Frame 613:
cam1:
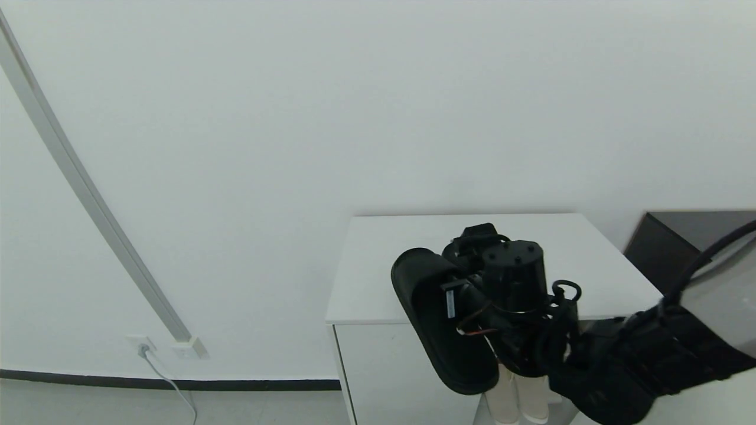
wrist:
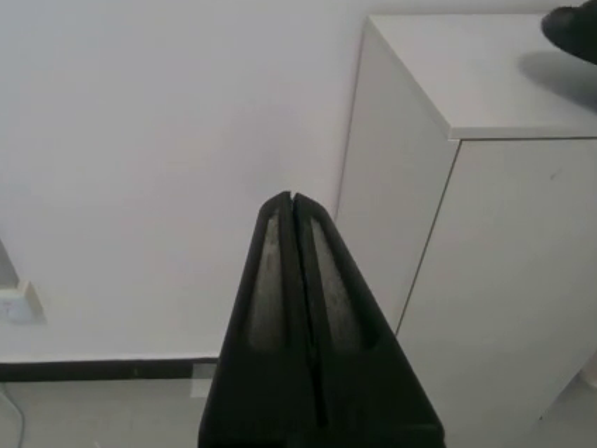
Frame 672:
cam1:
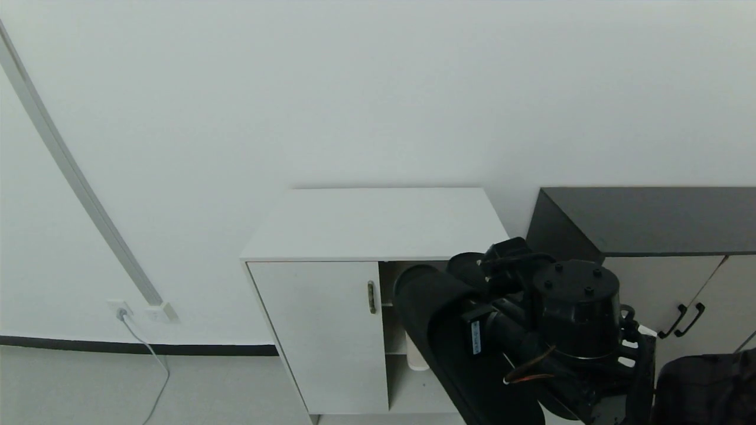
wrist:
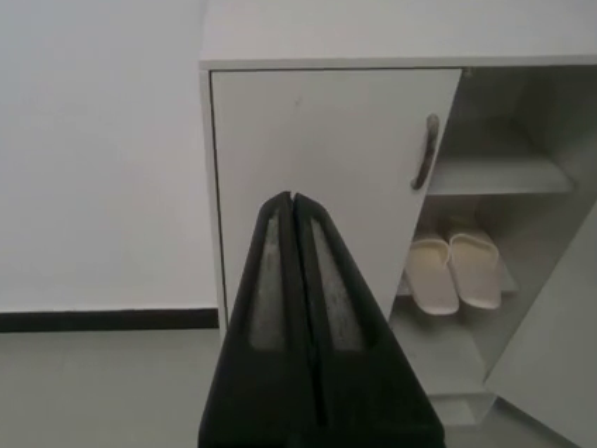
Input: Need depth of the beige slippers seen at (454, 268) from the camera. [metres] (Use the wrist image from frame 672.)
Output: 0.783
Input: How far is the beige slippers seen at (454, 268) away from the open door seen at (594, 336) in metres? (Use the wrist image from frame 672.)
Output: 0.206
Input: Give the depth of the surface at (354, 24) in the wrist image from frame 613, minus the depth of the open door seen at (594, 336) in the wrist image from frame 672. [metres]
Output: -0.150
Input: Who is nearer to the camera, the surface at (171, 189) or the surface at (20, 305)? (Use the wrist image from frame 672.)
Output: surface at (171, 189)
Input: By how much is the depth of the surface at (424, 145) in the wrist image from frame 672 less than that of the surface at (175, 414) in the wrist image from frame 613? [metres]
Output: 0.401
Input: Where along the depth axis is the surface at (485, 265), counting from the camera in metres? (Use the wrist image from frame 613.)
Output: 0.397
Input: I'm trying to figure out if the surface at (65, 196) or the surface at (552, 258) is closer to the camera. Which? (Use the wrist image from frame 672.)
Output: surface at (552, 258)
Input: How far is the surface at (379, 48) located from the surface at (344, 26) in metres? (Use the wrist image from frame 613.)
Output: 0.077
